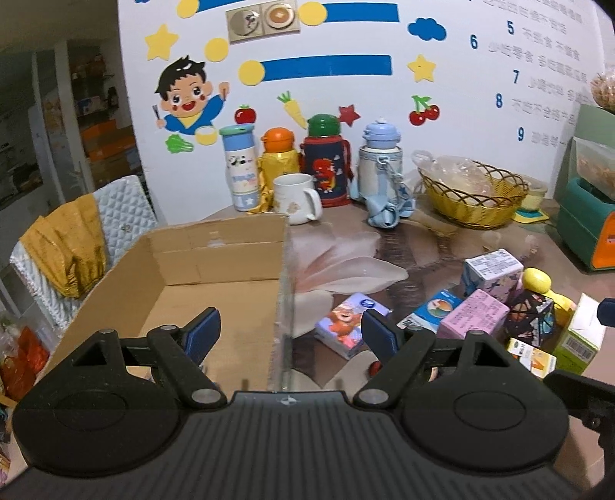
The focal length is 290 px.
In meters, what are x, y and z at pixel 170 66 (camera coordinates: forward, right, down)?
(0.586, -0.316, -0.458)

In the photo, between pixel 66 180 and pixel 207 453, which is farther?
pixel 66 180

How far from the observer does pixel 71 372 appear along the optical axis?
5.5cm

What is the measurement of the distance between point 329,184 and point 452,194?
0.860ft

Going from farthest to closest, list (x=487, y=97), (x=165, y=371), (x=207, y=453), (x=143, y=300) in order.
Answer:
(x=487, y=97) → (x=143, y=300) → (x=165, y=371) → (x=207, y=453)

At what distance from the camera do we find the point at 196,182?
0.75 m

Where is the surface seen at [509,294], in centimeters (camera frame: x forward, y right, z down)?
(26.8, 26.6, 6.3)

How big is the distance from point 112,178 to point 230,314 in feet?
8.78

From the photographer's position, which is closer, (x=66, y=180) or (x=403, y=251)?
(x=403, y=251)

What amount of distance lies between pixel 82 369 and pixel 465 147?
2.540 feet

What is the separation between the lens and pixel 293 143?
616 millimetres

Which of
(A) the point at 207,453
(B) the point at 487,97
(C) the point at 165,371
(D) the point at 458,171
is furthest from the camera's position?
(B) the point at 487,97

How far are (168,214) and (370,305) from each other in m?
0.70

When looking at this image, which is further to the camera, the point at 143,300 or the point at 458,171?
the point at 458,171

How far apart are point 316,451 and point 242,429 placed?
16 millimetres

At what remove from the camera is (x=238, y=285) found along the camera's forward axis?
0.41 m

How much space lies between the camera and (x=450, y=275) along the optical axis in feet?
1.23

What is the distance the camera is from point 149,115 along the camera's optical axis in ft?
2.17

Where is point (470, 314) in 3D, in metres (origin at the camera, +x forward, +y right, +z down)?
(0.217, 0.163, 0.065)

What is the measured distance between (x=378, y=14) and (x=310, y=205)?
47.6 cm

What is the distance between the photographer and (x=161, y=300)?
39.2 cm

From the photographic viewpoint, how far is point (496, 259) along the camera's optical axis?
27.6 centimetres

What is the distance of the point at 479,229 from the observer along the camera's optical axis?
0.47m
